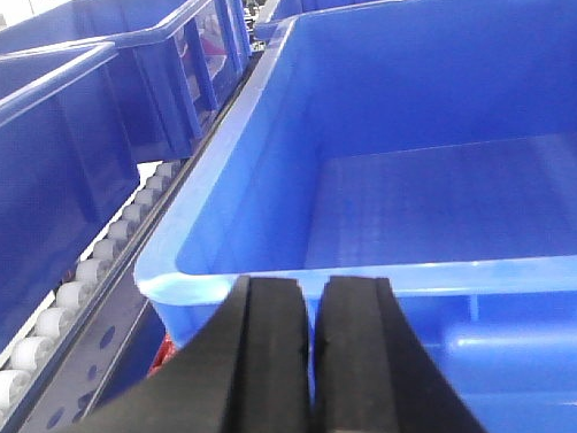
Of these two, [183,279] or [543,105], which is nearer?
[183,279]

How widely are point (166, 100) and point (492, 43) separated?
14.79 inches

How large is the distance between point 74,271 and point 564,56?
0.513 m

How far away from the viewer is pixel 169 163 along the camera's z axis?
709mm

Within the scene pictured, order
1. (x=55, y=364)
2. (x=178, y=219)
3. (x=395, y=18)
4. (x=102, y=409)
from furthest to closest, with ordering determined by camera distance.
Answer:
(x=395, y=18)
(x=55, y=364)
(x=178, y=219)
(x=102, y=409)

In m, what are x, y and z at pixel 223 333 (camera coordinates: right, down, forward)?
(-0.011, 0.019, 0.096)

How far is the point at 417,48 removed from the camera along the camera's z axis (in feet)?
1.790

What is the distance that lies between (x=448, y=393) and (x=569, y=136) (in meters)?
0.557

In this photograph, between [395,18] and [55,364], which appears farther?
[395,18]

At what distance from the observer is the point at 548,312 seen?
0.591 ft

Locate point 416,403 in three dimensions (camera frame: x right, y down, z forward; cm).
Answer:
(1.8, 2.6, 8.0)

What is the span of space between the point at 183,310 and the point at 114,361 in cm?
22.6

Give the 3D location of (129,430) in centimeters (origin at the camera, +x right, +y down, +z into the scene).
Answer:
(-1.8, 2.4, 6.7)

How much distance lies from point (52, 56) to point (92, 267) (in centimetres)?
25.3

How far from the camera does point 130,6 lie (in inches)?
38.96

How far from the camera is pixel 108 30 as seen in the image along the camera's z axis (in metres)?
1.008

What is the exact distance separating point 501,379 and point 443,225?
0.308m

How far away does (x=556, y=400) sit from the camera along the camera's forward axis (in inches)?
7.47

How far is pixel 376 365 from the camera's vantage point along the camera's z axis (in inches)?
3.50

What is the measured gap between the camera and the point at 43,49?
25.78 inches

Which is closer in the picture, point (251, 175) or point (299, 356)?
point (299, 356)

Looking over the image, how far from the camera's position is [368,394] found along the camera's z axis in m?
0.083

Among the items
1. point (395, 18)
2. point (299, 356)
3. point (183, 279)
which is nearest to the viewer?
point (299, 356)
